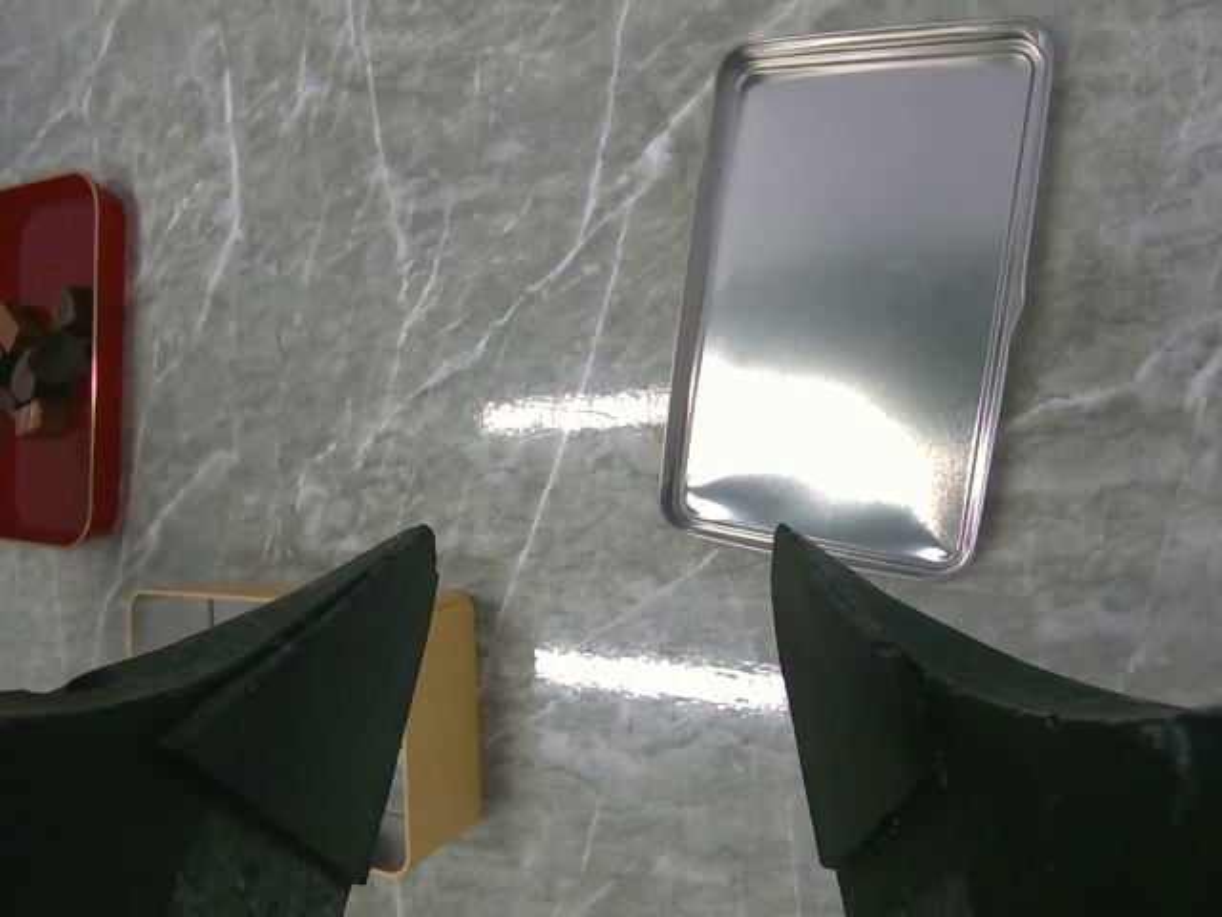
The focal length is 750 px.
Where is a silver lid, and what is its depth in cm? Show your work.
Position in the image: (860, 287)
Edges: (687, 260), (1022, 306)
Apparent size = √((1022 − 687)² + (306 − 260)²) = 338 px
Actual size ≈ 12.6 cm
Depth = focal length × actual size ÷ apparent size = 750 × 12.6 ÷ 338 = 28.0 cm
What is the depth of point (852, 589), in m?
0.108
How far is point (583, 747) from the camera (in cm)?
33.2
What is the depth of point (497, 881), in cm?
35.2
